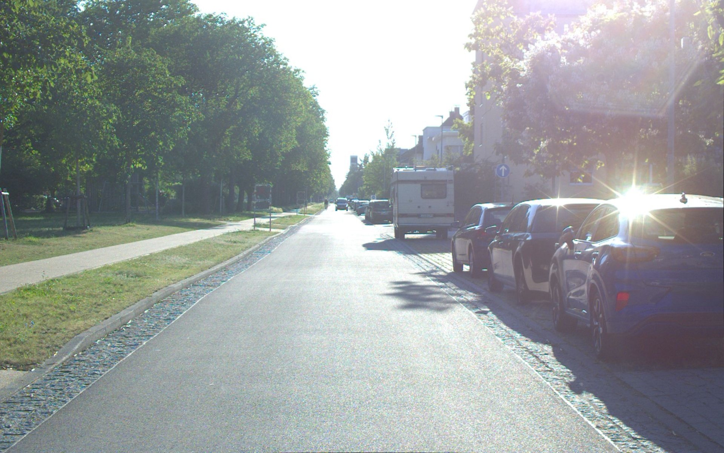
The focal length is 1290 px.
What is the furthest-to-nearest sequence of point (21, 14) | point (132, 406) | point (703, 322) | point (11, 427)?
point (21, 14) > point (703, 322) > point (132, 406) > point (11, 427)

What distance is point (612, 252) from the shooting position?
39.8 ft

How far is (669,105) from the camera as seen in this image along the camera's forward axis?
96.3 feet

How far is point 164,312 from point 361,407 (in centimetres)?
806

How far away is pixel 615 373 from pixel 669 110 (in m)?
18.8

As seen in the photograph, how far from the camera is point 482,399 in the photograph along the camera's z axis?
9.97 m

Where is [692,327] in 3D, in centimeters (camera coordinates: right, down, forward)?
(292, 92, 1133)

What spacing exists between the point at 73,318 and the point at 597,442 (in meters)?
8.57

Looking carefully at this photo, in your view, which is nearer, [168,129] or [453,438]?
[453,438]

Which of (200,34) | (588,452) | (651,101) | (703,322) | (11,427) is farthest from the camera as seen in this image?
(200,34)

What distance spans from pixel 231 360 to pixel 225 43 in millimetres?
67929

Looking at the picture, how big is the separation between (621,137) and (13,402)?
2662 cm

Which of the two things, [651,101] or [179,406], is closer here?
[179,406]

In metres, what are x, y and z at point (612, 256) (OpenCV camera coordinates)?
(2.37, 0.33, 12.08)

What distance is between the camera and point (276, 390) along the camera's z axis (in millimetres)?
10102

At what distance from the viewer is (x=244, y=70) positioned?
260 feet

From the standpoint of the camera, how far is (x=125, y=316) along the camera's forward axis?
1552 centimetres

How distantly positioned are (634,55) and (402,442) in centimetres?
2283

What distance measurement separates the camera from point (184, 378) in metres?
10.9

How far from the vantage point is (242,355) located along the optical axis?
1242cm

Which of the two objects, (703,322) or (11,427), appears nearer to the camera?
(11,427)

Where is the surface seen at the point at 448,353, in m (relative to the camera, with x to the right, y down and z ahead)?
(0.87, 1.27, 12.56)

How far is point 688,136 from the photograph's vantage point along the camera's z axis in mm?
29700
